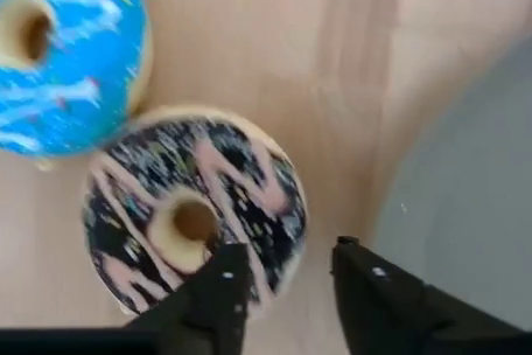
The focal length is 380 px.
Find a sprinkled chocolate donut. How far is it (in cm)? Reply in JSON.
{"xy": [131, 227], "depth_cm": 13.1}
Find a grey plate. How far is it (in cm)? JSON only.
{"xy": [520, 150], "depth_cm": 13.5}
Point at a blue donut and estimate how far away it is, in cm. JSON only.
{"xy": [78, 50], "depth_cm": 12.2}
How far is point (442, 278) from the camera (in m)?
0.14
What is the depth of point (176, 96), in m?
0.15
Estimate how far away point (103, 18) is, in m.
0.12
